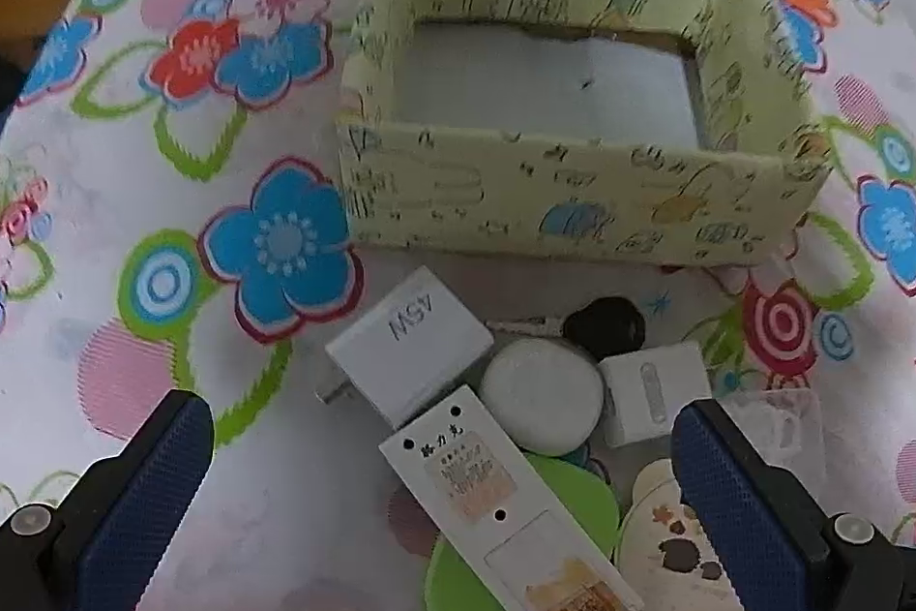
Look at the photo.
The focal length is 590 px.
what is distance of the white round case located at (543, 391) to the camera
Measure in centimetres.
Depth: 24.0 centimetres.
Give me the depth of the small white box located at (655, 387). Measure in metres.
Looks like 0.234 metres.
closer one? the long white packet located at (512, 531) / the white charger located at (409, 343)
It looks like the long white packet is nearer.
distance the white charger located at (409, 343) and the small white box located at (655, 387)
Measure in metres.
The distance is about 0.106 metres.
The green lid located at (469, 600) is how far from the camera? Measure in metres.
Depth: 0.210 metres.
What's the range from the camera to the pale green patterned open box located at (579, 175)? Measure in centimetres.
20.7 centimetres, roughly.
